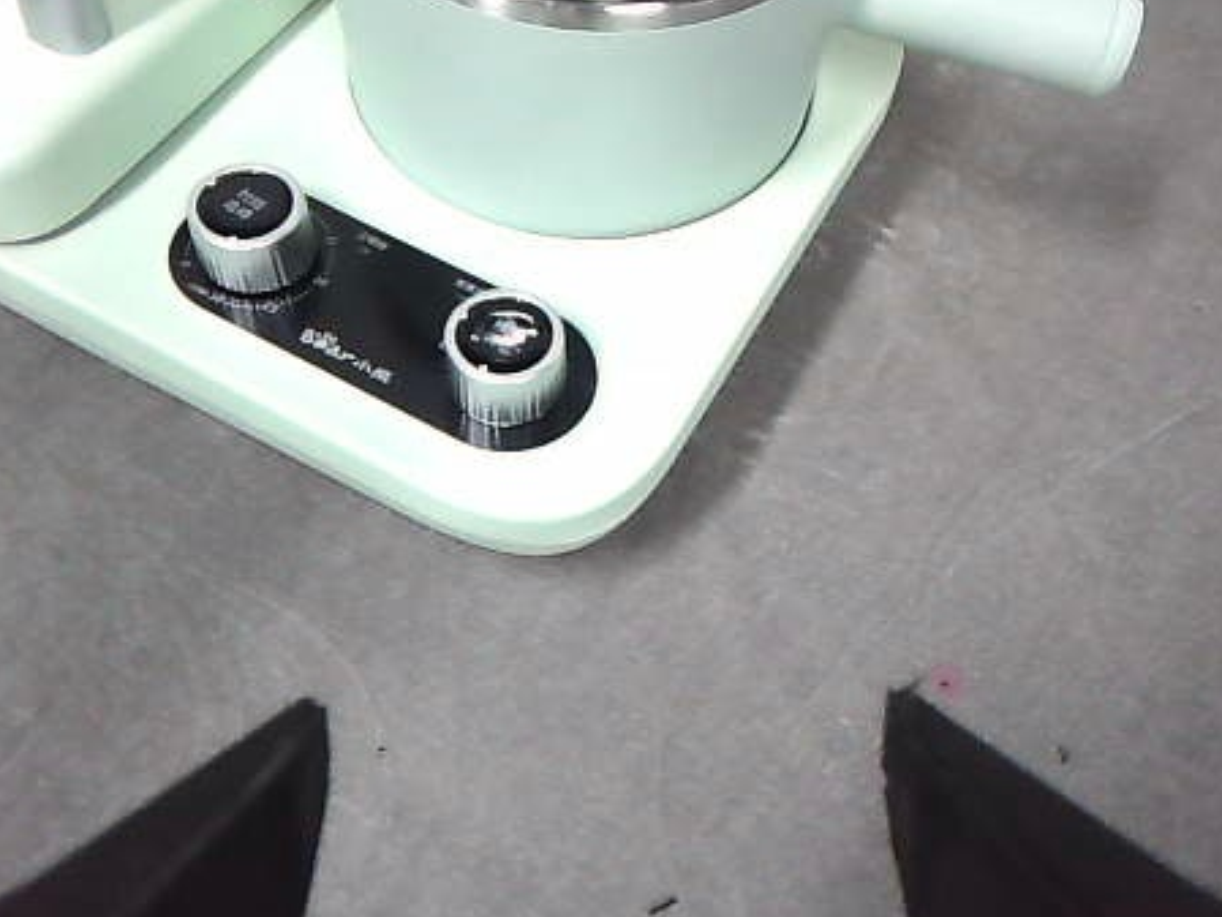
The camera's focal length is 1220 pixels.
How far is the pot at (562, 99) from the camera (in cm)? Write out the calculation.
Actual size ≈ 22.5 cm
Edge pixels: (338, 14), (1141, 14)
Apparent size = 1141 - 338 = 803 px
Depth = focal length × actual size / apparent size = 1220 × 22.5 / 803 = 34.2 cm
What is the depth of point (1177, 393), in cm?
42.2
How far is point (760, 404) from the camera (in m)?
0.411
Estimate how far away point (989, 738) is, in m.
0.354
